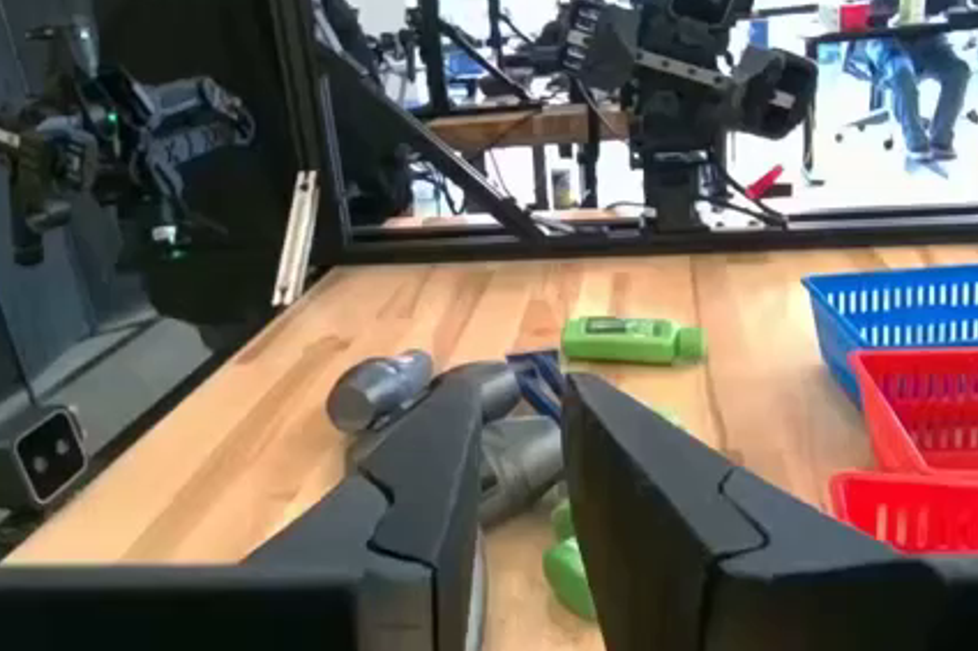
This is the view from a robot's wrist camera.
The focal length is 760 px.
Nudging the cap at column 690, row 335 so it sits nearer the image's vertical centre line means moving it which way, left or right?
left
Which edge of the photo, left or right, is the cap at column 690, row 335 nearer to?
right
